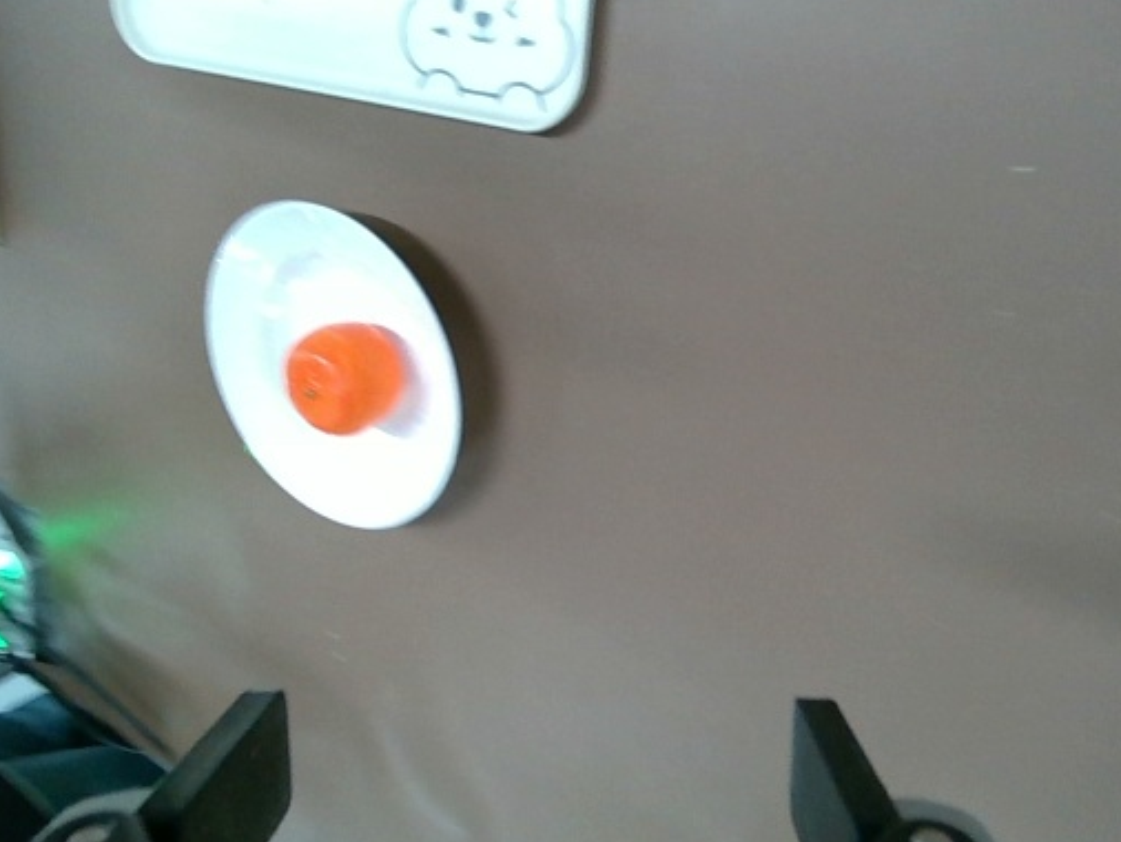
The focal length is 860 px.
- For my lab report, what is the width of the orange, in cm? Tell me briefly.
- The width of the orange is 7.8 cm.
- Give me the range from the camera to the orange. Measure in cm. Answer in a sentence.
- The distance from the camera to the orange is 53.5 cm.
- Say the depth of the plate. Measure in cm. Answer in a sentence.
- Along the camera's viewing axis, the plate is 59.9 cm out.
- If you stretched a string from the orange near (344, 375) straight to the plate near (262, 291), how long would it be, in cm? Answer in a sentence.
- A straight line from the orange to the plate would be 11.8 cm long.
